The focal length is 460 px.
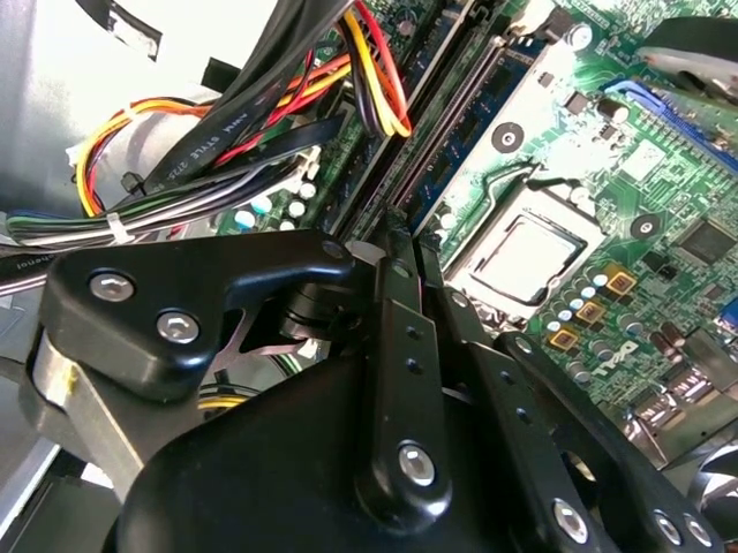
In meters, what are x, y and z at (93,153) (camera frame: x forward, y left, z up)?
(0.164, 0.099, 0.044)

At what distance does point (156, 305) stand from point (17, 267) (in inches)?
2.62

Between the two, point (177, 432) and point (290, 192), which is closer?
point (177, 432)

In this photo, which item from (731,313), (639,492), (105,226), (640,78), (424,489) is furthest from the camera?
(731,313)

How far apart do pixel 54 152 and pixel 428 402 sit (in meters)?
0.20

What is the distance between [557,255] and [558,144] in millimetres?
46

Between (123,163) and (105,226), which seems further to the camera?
(123,163)

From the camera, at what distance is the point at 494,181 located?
0.18m

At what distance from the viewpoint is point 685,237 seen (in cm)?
19.2

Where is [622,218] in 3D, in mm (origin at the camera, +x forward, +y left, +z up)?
(188, -105, 23)

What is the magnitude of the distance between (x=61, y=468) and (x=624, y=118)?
241 millimetres

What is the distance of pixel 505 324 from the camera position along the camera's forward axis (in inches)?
8.30

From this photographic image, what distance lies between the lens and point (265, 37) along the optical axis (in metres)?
0.09

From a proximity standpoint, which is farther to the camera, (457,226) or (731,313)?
(731,313)

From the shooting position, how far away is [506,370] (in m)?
0.10

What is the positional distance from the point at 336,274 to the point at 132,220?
0.05 metres

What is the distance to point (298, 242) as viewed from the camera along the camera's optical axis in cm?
10.9

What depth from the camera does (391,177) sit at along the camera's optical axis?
17.2cm

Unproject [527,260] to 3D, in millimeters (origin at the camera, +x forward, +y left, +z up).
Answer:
(192, -67, 6)

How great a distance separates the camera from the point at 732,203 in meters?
0.18

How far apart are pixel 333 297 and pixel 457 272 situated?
9.7cm

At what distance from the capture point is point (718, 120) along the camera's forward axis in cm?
12.4

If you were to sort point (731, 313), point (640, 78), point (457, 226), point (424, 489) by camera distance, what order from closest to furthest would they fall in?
point (424, 489), point (640, 78), point (457, 226), point (731, 313)
